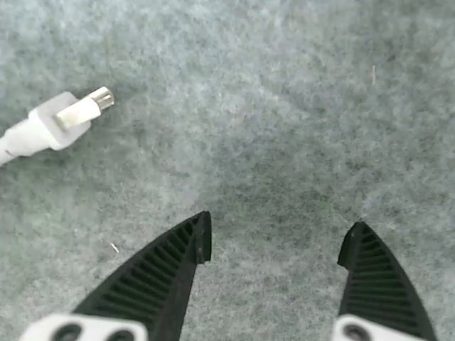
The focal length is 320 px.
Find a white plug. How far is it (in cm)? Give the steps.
Pixel: (67, 117)
Endpoints: (42, 103), (65, 147)
Size in the image = √((65 - 42)² + (147 - 103)²) = 50 px
Real size ≈ 1.6 cm
Depth = focal length × real size / size in the image = 320 × 1.6 / 50 = 10.2 cm
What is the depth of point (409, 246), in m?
0.137
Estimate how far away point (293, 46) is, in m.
0.119
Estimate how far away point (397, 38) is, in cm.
12.0
